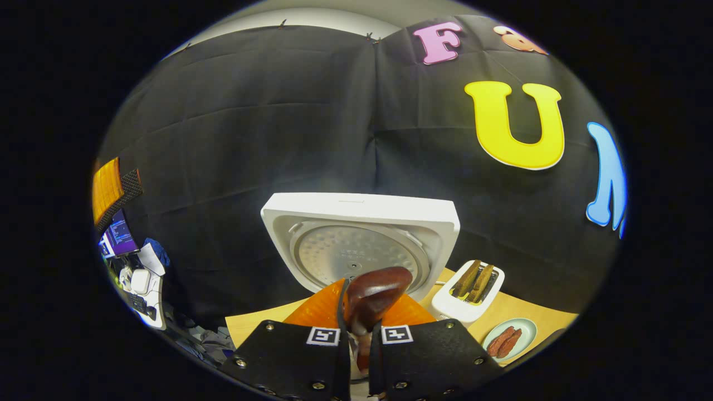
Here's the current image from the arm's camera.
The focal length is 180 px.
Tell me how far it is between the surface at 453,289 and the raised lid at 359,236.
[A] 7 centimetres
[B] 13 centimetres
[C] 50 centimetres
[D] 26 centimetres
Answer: [D] 26 centimetres
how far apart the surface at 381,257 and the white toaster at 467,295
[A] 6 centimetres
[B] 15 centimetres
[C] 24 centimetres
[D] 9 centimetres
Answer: [C] 24 centimetres
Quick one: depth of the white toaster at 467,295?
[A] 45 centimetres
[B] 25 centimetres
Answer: [B] 25 centimetres
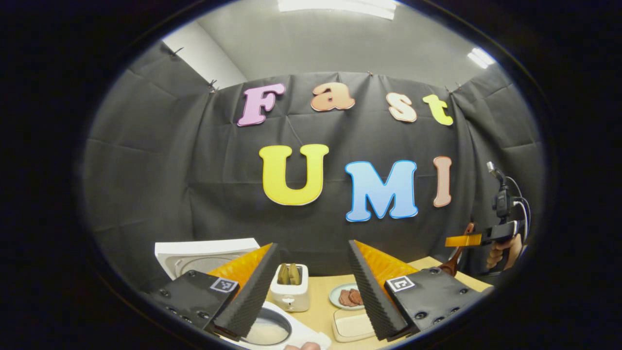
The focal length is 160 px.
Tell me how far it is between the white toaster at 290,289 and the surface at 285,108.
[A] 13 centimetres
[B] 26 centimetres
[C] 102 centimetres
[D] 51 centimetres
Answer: [C] 102 centimetres
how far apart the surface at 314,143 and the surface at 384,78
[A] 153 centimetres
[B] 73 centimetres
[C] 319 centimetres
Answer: [B] 73 centimetres
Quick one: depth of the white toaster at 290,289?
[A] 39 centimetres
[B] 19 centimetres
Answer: [A] 39 centimetres
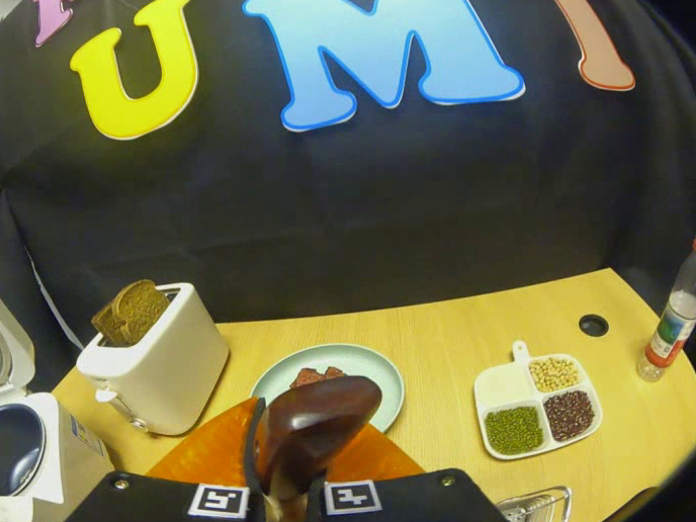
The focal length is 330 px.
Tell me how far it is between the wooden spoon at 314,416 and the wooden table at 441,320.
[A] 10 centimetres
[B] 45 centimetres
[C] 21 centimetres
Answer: [B] 45 centimetres
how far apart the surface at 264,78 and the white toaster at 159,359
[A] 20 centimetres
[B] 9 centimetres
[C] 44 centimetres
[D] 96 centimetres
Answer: [C] 44 centimetres
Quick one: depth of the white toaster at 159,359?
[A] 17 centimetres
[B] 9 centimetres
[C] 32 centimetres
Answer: [C] 32 centimetres
